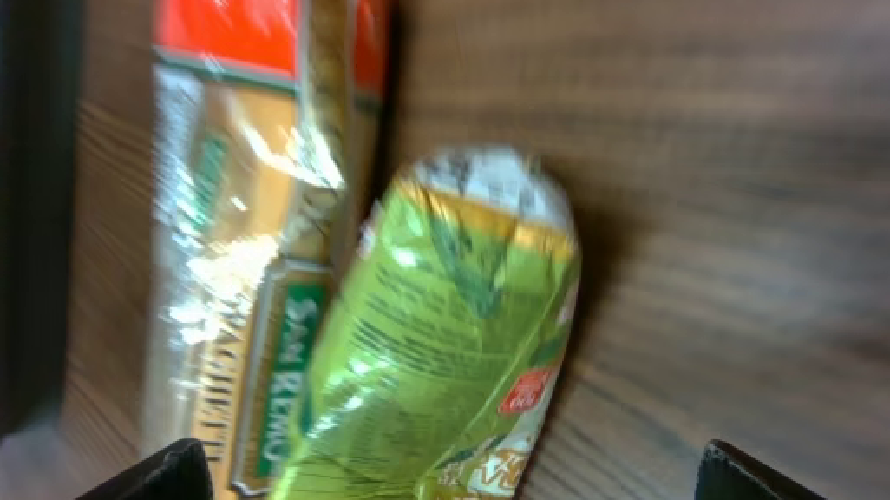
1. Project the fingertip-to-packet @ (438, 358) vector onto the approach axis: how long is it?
0.030 metres.
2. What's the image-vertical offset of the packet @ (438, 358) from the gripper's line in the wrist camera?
Up by 0.003 metres.
